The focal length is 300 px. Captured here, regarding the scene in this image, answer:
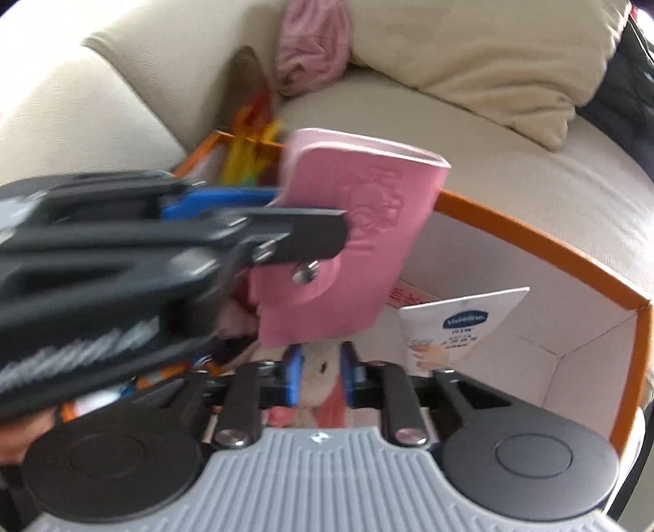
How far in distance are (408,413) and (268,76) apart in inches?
18.64

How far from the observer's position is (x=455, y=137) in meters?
0.331

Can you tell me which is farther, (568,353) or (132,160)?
(132,160)

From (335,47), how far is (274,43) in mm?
98

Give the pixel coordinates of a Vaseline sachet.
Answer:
(457, 323)

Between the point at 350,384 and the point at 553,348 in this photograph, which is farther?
the point at 553,348

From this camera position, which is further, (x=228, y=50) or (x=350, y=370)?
(x=228, y=50)

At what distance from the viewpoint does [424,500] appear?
38mm

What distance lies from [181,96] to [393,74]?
31.9 cm

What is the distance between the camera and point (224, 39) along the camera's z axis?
32.4 cm

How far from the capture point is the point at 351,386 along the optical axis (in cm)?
9.4

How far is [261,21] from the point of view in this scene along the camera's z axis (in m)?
0.343

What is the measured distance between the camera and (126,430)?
5.0 cm

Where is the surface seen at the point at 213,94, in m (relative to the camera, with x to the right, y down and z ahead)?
(-0.159, -0.259, 0.353)

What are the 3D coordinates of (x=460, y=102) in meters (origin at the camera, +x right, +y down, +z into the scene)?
(0.193, -0.253, 0.355)

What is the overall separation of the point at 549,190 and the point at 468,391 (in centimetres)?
32.5

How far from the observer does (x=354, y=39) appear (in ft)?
1.206

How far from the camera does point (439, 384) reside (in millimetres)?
80

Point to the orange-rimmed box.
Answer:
[543, 254]
